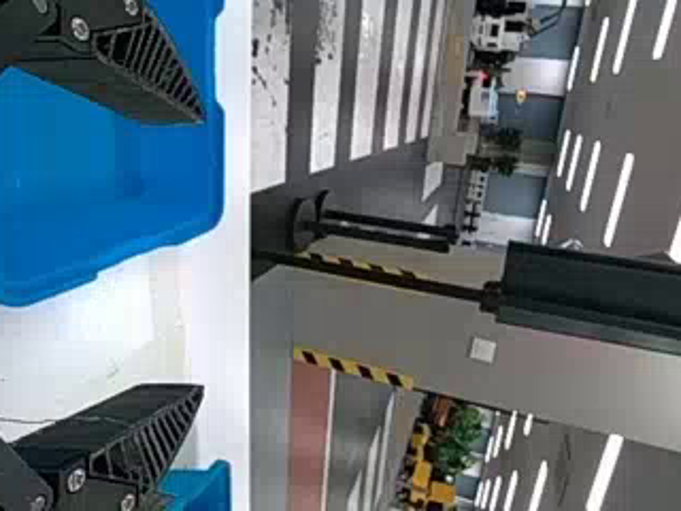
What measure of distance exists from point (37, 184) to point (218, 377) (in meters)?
0.384

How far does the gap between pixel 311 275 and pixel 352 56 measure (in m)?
1.494

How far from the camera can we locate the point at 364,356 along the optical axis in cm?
280.4

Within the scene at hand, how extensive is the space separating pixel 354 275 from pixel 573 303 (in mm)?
832

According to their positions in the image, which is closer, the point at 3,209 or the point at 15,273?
the point at 15,273

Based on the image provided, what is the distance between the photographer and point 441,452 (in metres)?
10.104

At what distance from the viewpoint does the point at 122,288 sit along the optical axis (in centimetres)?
47.5

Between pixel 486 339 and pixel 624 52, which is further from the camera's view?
pixel 624 52

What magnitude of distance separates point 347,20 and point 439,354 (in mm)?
2126

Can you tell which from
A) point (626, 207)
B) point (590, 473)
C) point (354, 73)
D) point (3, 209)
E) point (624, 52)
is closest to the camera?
point (3, 209)

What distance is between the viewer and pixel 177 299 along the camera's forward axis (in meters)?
0.560

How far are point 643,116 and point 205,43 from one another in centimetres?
649.6

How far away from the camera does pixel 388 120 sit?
4.190 metres

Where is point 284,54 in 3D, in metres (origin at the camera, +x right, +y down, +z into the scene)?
(-0.267, -0.966, 2.219)

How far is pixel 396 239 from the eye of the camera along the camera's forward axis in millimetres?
2535

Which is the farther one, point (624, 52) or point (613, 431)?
point (624, 52)

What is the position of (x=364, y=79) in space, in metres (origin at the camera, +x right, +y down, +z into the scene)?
(0.185, -1.302, 3.394)

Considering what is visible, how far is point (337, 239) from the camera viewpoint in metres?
3.022

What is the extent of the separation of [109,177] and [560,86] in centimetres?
1283.3

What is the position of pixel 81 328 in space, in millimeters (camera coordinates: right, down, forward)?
(-236, 68, 437)

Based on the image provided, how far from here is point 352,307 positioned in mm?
2759

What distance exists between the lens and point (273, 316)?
2651 mm

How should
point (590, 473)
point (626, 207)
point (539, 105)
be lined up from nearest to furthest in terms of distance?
point (590, 473) → point (626, 207) → point (539, 105)
